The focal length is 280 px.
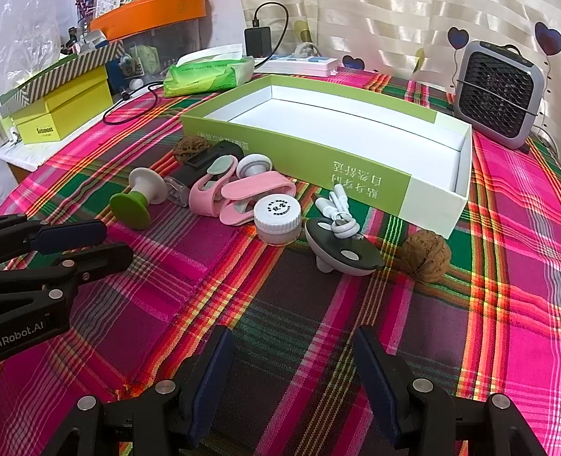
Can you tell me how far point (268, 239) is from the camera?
0.521ft

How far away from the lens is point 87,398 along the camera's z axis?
0.057m

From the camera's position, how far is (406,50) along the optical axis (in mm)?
417

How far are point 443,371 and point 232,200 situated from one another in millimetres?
152

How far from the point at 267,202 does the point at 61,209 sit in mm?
216

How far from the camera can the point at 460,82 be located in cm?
28.8

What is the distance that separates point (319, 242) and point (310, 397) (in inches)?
2.81

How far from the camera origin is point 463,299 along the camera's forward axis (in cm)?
12.9

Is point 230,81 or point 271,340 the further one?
point 230,81

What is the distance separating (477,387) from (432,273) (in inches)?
2.55

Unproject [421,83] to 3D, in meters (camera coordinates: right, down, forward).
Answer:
(0.273, -0.298, 0.452)

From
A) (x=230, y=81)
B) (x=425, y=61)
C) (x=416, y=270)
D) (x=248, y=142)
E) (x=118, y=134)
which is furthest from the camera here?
(x=425, y=61)

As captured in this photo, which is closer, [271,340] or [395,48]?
[271,340]

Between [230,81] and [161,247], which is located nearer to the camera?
[161,247]

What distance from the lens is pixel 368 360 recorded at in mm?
87

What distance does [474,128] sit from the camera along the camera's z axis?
0.300 metres

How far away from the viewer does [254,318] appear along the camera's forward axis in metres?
0.131

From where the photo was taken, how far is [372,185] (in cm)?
17.2

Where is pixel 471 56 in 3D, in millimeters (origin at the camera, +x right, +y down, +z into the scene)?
(242, -236, 250)

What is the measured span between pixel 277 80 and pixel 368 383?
33.7 cm

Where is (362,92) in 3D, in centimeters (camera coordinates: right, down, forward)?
(8.6, -14.9, 26.9)

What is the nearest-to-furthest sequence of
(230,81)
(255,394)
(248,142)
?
(255,394) → (248,142) → (230,81)

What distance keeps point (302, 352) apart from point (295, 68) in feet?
1.563
